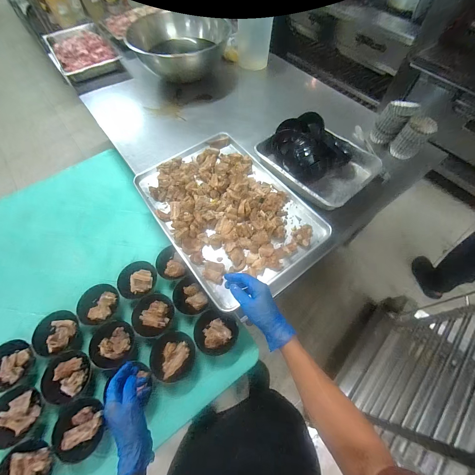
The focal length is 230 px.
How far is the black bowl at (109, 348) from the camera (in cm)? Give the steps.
Opposite edges: (112, 320), (112, 371)
True size ≈ 16.4 cm
Size in the image = 371 - 320 = 51 px
Distance = focal length · true size / size in the image = 230 · 16.4 / 51 = 74.0 cm
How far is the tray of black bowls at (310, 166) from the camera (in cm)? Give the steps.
Opposite edges: (279, 124), (362, 189)
True size ≈ 40.8 cm
Size in the image = √((362 - 279)² + (189 - 124)²) = 105 px
Distance = focal length · true size / size in the image = 230 · 40.8 / 105 = 89.4 cm
